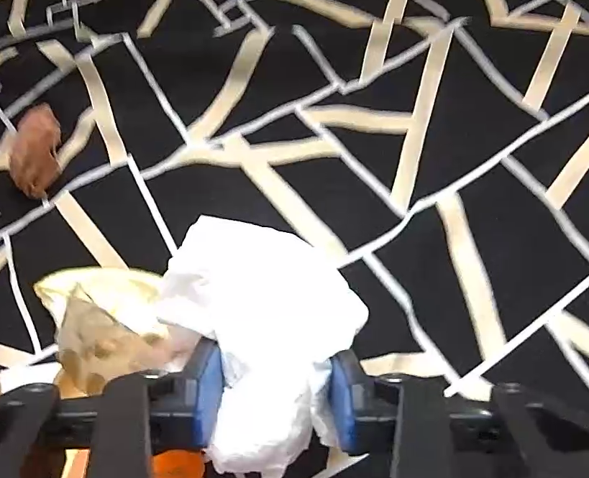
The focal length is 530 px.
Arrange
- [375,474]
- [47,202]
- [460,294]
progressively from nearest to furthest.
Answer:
[375,474]
[460,294]
[47,202]

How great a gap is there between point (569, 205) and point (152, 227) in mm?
182

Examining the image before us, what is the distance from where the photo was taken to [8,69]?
26.1cm

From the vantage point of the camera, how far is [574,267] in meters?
0.197

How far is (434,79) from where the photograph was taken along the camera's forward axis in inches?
9.70

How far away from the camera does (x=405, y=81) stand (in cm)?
24.8

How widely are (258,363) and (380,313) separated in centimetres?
8.8

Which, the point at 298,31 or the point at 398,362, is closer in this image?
the point at 398,362

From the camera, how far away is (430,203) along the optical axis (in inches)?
8.57

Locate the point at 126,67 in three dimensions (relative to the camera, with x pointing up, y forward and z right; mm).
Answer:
(91, 264, -88)

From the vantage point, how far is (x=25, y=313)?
21.8 cm

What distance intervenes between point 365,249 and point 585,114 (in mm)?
130

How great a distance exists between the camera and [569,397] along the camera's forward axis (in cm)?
17.5

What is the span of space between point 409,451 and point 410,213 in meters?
0.156

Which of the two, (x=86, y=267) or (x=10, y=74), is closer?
(x=86, y=267)

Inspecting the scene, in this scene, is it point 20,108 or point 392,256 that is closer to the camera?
point 392,256

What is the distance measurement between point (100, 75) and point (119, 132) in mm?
38

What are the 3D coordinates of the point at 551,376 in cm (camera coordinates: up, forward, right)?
(-5.2, 18.0, 9.7)

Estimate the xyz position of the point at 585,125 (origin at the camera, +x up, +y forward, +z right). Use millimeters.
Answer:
(53, 225, 139)

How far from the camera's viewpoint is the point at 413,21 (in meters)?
0.258

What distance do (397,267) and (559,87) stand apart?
5.10 inches

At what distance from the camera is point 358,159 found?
23.3cm

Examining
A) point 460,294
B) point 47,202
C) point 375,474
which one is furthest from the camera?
point 47,202
